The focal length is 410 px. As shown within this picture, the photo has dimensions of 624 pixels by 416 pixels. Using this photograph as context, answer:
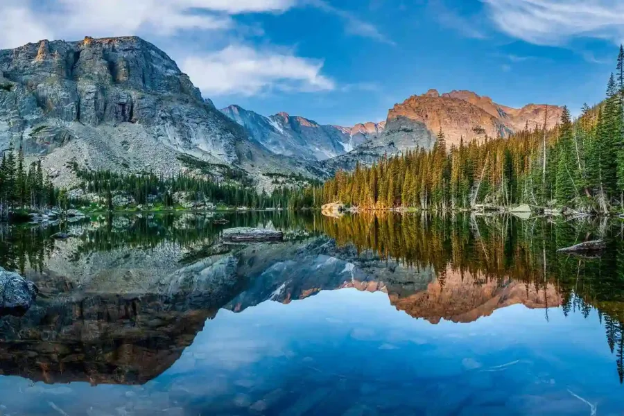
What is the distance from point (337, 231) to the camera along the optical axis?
174 feet

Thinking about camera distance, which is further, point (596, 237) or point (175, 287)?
point (596, 237)

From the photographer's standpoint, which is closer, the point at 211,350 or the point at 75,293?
the point at 211,350

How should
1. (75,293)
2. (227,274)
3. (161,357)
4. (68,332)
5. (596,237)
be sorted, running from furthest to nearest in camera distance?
(596,237) → (227,274) → (75,293) → (68,332) → (161,357)

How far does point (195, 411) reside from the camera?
764cm

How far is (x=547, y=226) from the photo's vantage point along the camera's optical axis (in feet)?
149

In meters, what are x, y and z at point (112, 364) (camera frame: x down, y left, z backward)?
(3.78, 4.82, -10.00)

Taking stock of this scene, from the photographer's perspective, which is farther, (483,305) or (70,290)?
(70,290)

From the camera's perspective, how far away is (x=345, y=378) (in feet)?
29.1

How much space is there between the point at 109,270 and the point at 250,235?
804 inches

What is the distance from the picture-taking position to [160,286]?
20.2m

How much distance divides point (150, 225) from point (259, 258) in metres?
53.6

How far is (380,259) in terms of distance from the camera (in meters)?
27.3

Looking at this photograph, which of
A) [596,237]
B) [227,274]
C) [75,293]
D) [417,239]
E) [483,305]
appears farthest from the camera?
[417,239]

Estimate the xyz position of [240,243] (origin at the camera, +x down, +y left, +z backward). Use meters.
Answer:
(3.52, 7.14, -41.53)

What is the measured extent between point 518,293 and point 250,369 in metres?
11.5

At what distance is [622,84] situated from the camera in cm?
5497

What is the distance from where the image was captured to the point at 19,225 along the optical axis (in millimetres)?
73000

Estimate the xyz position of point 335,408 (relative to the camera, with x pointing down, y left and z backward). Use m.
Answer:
(3.67, -0.43, -7.58)

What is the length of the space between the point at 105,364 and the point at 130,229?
58955 mm

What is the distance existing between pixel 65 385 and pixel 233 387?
3678mm

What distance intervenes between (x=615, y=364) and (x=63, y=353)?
13.3 metres

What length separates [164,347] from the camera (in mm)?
11133
